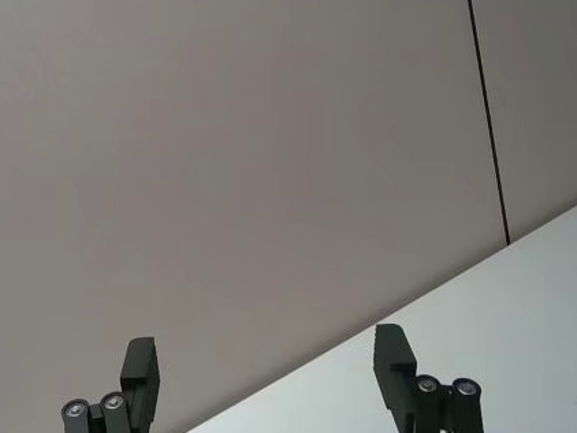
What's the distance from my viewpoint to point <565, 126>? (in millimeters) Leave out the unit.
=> 624
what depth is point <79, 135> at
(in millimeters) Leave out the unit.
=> 352
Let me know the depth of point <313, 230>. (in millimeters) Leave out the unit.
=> 470
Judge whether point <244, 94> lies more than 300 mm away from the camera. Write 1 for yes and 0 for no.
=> 1
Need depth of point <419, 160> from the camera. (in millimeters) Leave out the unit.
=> 519
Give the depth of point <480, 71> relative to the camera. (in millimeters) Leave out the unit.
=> 541
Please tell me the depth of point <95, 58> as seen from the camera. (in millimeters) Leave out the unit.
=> 346
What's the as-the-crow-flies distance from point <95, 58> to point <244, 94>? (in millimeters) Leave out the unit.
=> 116
